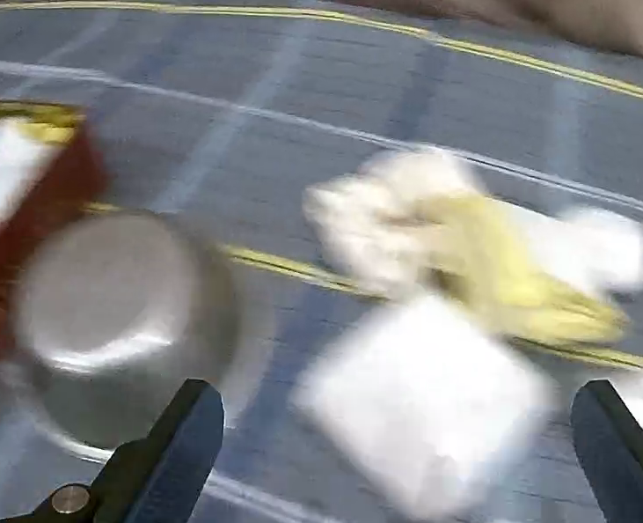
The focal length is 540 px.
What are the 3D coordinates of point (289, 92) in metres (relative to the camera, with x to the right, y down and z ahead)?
(-0.023, -0.113, 0.355)

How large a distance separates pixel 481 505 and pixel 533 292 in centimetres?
8.6

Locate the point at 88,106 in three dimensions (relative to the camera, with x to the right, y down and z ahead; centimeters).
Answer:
(-17.4, -11.0, 36.1)

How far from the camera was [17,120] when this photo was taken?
10.74 inches

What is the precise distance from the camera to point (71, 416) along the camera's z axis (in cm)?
20.4

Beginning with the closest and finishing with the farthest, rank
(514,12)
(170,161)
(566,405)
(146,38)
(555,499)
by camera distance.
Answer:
(555,499)
(566,405)
(170,161)
(514,12)
(146,38)

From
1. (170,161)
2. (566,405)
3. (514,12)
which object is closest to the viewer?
(566,405)

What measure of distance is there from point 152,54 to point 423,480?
371 millimetres

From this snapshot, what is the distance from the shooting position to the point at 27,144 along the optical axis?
264 mm

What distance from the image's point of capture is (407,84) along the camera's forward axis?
1.156 feet

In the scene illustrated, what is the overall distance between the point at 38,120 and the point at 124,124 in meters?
0.072

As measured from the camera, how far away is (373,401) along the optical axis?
19.2 centimetres

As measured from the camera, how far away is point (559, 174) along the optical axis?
298 millimetres

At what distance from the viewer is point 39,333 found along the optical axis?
202 mm

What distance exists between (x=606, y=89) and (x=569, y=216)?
5.74 inches

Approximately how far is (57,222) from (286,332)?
5.57 inches

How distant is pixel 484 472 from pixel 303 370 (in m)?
0.089

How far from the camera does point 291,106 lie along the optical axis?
0.345 meters

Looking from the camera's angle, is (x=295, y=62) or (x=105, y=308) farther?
(x=295, y=62)

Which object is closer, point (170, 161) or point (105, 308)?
point (105, 308)

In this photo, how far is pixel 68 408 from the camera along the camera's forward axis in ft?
0.662

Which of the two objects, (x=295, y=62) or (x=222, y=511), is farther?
(x=295, y=62)

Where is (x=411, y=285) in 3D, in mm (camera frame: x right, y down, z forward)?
(39, 11, 235)
